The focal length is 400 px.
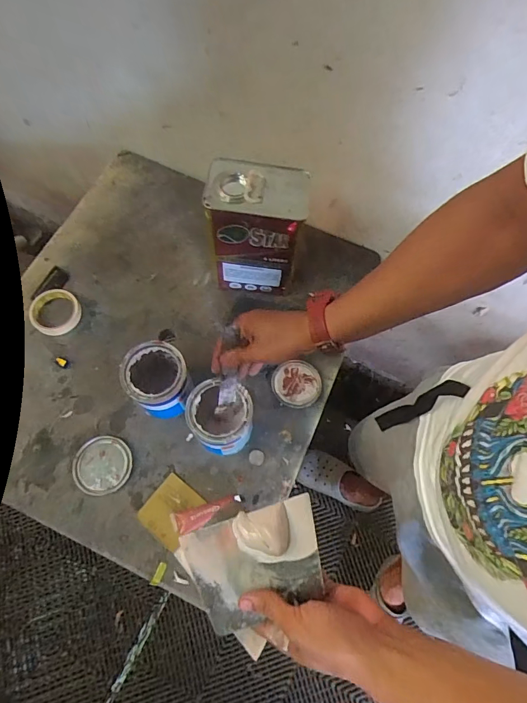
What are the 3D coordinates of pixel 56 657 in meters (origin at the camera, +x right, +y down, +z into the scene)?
(-0.573, 0.848, 1.122)

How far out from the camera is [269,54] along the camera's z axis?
63.5 cm

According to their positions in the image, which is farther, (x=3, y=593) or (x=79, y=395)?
(x=3, y=593)

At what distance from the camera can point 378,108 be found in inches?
24.93

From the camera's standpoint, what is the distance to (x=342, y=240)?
3.034ft

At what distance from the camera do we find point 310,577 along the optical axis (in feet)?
1.322

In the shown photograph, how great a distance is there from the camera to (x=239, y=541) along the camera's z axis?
42.2 centimetres

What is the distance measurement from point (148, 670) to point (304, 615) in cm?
105.3

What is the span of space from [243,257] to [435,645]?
23.83 inches

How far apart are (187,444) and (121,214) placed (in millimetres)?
535

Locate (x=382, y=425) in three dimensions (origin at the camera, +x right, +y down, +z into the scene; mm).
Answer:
(200, 123, 679)

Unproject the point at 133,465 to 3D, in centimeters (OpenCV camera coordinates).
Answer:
(-23.0, 20.2, 71.7)

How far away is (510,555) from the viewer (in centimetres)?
30.1

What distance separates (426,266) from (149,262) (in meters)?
0.646

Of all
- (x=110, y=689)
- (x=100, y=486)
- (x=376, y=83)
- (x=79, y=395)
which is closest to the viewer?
(x=376, y=83)

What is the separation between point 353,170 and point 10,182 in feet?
4.665

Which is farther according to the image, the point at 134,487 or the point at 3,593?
the point at 3,593

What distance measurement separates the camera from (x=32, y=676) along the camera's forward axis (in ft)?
3.621

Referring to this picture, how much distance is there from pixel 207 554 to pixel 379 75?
680mm

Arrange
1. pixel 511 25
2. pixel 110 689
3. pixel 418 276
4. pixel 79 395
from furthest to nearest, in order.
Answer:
pixel 110 689 → pixel 79 395 → pixel 511 25 → pixel 418 276

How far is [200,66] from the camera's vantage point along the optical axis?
700 mm

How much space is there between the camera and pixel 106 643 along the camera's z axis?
1138 millimetres

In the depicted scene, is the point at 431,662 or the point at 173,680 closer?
the point at 431,662
